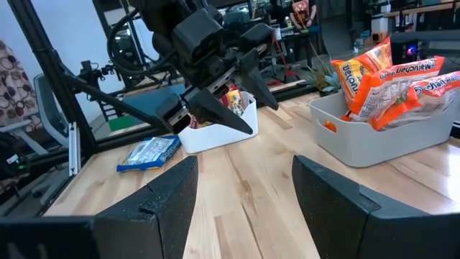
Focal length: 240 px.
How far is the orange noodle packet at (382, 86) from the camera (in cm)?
34.8
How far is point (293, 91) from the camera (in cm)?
74.7
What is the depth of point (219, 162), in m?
0.474
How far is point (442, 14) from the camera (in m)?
2.610
